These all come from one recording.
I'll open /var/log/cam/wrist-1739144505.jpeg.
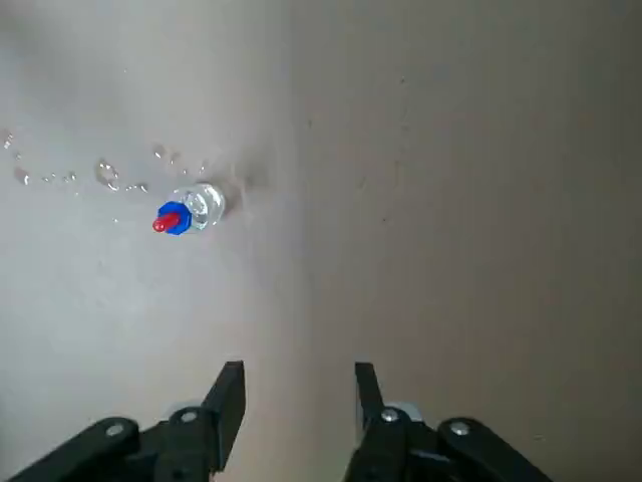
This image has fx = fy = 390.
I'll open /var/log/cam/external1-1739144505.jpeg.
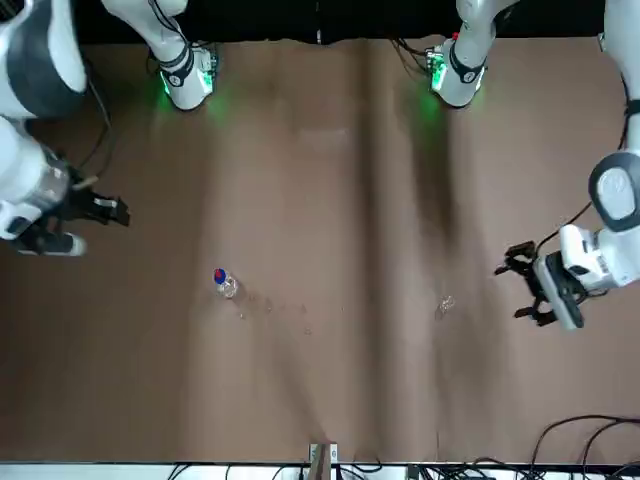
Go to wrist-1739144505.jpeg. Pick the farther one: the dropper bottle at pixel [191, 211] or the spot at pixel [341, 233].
spot at pixel [341, 233]
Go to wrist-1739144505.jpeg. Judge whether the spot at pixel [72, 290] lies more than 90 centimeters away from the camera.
Nope.
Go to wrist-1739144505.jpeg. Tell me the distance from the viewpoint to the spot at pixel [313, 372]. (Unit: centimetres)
56.3
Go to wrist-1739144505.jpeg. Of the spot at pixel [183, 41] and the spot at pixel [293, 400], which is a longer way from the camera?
spot at pixel [293, 400]
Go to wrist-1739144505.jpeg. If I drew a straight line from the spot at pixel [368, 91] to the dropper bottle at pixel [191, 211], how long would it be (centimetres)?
25.1
